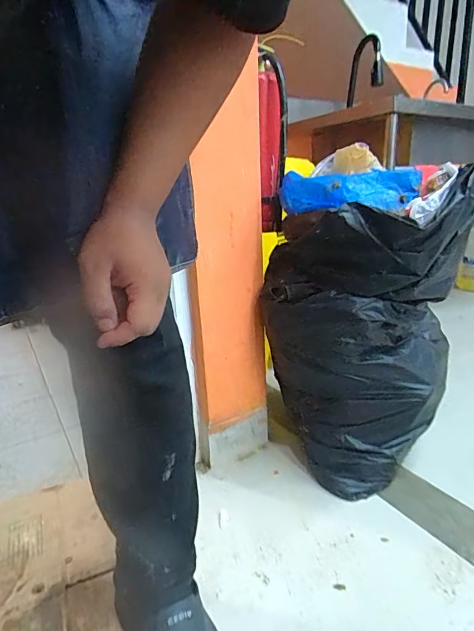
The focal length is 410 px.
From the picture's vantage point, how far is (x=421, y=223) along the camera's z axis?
60.2 centimetres

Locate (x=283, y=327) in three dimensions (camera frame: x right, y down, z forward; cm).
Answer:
(9.7, 2.5, 84.5)

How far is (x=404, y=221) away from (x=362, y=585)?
563 millimetres

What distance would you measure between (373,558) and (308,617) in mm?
156

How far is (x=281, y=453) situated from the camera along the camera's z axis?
3.098ft

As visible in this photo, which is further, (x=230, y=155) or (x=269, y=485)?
(x=269, y=485)

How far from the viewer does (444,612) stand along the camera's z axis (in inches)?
23.01

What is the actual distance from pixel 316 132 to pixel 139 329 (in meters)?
1.829

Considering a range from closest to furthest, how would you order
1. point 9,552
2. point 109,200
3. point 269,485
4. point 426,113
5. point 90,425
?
point 109,200 < point 90,425 < point 9,552 < point 269,485 < point 426,113

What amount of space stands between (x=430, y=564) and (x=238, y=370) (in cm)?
47.2

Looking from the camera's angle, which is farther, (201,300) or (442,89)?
(442,89)

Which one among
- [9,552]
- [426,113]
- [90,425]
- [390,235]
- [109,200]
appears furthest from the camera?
[426,113]

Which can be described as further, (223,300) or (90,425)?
(223,300)

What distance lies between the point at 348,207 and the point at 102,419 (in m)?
0.479

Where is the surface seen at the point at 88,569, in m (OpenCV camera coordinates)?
(-0.235, 0.404, 0.644)

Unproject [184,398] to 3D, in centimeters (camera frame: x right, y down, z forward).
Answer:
(-6.6, 10.6, 51.6)

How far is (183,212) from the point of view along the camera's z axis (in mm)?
516

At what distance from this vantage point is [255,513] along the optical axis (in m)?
0.781

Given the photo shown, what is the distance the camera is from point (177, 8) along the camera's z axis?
0.350 meters

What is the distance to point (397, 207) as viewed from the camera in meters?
0.643

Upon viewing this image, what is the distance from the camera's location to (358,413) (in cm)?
80.1

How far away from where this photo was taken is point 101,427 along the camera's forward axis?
50.2cm

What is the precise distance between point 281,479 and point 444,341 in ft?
1.596
